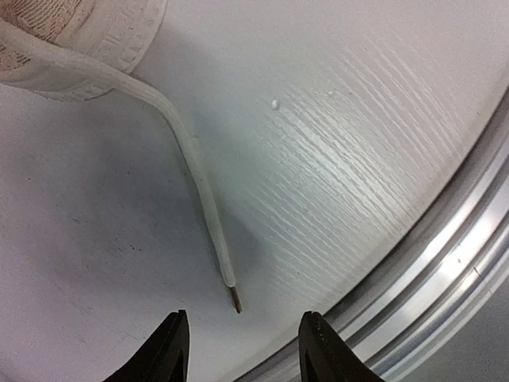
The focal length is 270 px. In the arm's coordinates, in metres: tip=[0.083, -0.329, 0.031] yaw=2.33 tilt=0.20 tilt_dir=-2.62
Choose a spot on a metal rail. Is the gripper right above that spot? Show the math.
Metal rail: pixel (445, 270)
Spot straight below the gripper: (245, 273)
Offset right in the image ≈ 0.111 m
Offset up in the image ≈ -0.002 m
Image right, in the arm's axes = (cos(yaw), sin(yaw)) = (cos(2.33), sin(2.33)) = (-0.688, 0.725)
Image up, in the arm's axes = (-sin(yaw), cos(yaw)) = (-0.725, -0.688)
Move = offset right · image right + offset up · image up = 0.111 · (-0.688, 0.725) + (-0.002) · (-0.725, -0.688) = (-0.075, 0.082) m
Goal = tip + move = (0.083, -0.329) + (-0.075, 0.082) = (0.008, -0.247) m
Length of the move = √((-0.075)² + 0.082²) = 0.111 m
Lined up (within 0.02 m)? 0.111 ≥ 0.02, so no
